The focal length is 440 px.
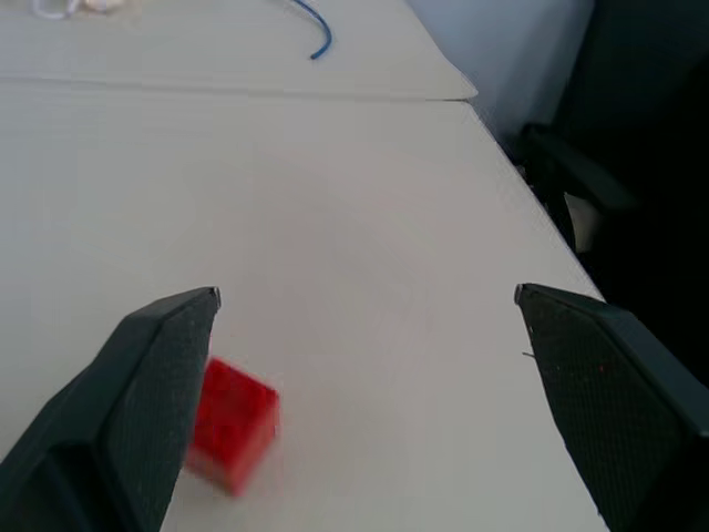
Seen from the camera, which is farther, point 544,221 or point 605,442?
point 544,221

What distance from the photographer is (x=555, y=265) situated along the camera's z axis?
27.5cm

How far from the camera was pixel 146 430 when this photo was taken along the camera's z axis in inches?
2.58

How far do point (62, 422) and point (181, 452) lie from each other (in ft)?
0.089

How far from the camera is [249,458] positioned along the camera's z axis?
150 mm

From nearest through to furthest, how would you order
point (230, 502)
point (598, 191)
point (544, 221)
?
point (230, 502) → point (544, 221) → point (598, 191)

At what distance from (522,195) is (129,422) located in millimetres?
320

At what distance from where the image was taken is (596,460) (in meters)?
0.072

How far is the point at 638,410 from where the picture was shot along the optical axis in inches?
2.48

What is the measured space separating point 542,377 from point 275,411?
9.9cm

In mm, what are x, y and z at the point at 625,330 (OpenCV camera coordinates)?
(45, 10, 71)

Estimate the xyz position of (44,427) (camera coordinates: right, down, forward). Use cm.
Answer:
(-4.0, 2.1, 5.6)

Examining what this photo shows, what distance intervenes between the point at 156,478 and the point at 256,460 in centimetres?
9.6

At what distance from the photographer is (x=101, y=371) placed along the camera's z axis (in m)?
0.063

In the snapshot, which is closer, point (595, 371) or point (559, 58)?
point (595, 371)

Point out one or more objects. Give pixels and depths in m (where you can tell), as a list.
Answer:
- red cube (230, 423): 0.146 m
- dark chair (576, 188)

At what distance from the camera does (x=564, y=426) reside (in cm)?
8.2

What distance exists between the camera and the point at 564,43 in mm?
849
